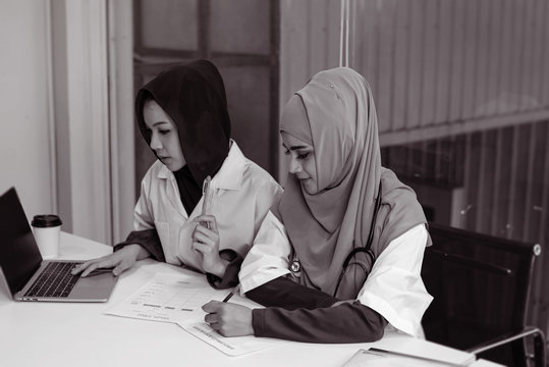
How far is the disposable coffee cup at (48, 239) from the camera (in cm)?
209.4
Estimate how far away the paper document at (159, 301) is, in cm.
172.3
